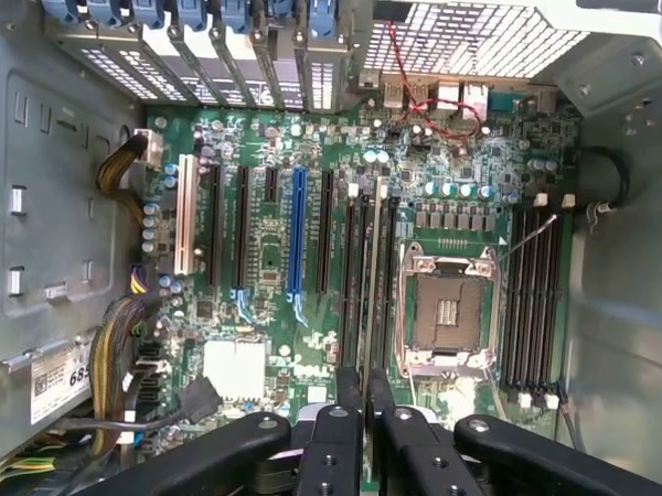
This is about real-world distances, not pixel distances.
The spot at pixel (439, 82) and the spot at pixel (477, 333) sit about 7.2 in from each other.
A straight line from the spot at pixel (383, 340) to the spot at pixel (564, 150) would be 7.7 in long.
In this image, the depth of the spot at pixel (193, 248) is roughly 12.4 in.
The distance between the camera and the spot at pixel (30, 475) comes out to 10.0 in.
Looking through the camera, the spot at pixel (564, 150) is about 12.8 in away.
Relative to the camera, the spot at pixel (383, 340) sits at a depth of 12.7 in.
The camera depth at the spot at pixel (477, 333) is 12.8 in.
Straight-line distance, the spot at pixel (193, 248) to the spot at pixel (30, 475): 6.7 in.
